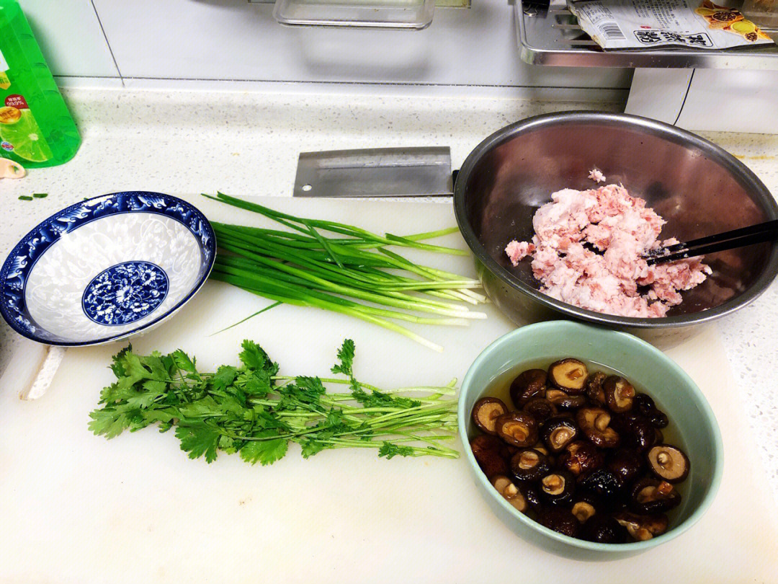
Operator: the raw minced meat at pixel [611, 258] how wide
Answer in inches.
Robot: about 5.1 in
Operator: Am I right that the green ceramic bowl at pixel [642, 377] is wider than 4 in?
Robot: yes
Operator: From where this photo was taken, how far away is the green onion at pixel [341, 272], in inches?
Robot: about 25.2 in
